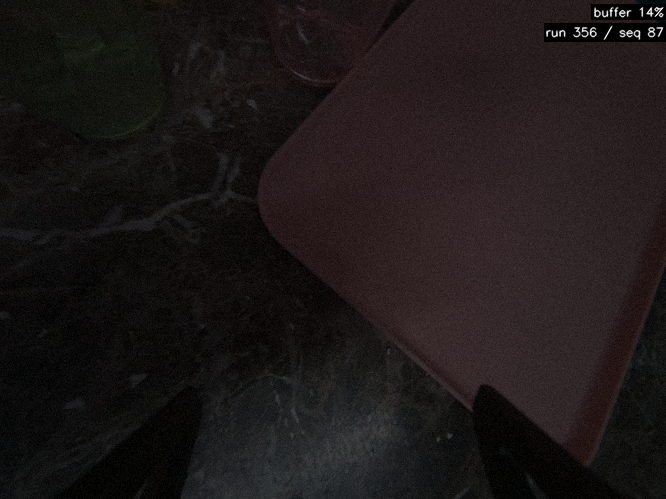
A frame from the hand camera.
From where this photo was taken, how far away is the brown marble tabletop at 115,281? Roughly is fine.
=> Around 15 centimeters
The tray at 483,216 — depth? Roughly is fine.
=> Around 20 centimeters
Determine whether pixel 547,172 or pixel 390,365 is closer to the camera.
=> Pixel 390,365
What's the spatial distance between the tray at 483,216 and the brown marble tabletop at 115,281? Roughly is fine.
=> Around 24 centimeters
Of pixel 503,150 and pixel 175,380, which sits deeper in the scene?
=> Pixel 503,150
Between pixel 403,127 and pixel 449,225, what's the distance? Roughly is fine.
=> Around 7 centimeters
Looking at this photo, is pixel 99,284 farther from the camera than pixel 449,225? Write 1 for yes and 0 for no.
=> 0
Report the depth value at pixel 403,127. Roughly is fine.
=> Around 20 centimeters
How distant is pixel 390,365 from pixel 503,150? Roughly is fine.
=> Around 17 centimeters
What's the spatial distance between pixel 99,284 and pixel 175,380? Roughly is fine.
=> Around 6 centimeters
